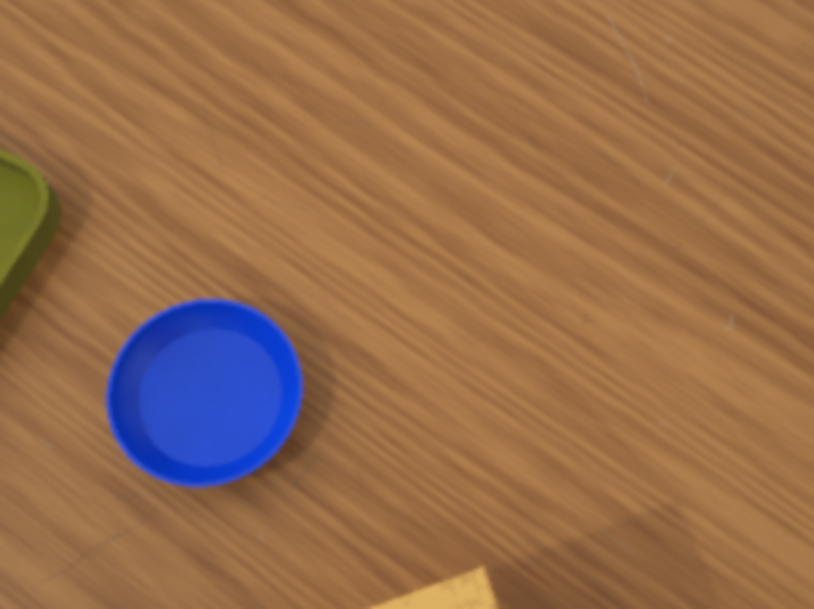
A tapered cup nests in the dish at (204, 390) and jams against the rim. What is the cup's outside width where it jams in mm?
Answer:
~53mm
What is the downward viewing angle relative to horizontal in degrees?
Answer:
~72 deg
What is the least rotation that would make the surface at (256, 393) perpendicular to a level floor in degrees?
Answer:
~90 deg
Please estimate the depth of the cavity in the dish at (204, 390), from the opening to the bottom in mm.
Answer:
~8mm
